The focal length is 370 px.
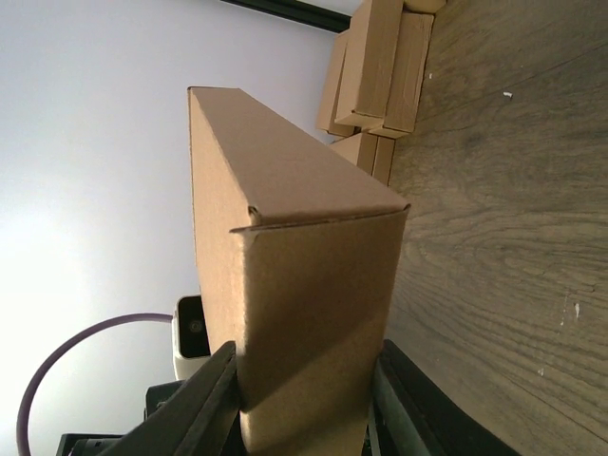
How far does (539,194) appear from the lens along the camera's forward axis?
1.116 feet

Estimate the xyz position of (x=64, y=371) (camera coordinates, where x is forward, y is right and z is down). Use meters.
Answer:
(0.731, -0.475, 0.287)

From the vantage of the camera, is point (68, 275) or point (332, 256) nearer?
point (332, 256)

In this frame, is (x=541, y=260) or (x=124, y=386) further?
(x=124, y=386)

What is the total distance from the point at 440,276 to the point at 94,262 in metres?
0.638

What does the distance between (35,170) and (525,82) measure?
79.3 centimetres

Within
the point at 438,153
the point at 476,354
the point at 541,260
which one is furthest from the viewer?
the point at 438,153

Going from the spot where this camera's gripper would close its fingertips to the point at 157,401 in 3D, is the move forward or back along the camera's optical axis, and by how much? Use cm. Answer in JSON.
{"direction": "forward", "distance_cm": 11.3}

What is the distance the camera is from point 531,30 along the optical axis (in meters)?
0.375

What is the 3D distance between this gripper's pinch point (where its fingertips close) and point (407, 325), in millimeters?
466

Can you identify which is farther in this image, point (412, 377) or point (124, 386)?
point (124, 386)

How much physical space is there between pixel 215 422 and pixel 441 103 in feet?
1.780

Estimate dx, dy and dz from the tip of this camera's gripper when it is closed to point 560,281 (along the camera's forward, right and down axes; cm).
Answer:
(21.2, 21.5, 1.1)

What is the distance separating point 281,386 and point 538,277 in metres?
0.331

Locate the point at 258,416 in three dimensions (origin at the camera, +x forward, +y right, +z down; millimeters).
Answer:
(79, -9, 40)

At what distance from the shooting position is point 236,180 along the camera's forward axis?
0.076 metres

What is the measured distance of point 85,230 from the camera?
716mm

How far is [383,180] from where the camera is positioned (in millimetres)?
638

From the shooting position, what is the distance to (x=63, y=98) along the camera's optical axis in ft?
2.257

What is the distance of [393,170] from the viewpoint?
24.75 inches

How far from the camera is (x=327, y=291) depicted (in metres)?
0.070

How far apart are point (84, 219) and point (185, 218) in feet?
0.624

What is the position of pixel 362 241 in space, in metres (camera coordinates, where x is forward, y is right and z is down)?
(0.068, 0.011, 0.003)

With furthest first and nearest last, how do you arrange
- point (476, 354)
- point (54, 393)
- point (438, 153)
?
point (54, 393), point (438, 153), point (476, 354)

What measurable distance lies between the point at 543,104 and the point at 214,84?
1.963 feet

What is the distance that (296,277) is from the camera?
0.067 m

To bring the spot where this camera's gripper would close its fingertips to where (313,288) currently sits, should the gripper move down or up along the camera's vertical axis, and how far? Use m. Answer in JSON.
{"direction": "up", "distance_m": 0.023}
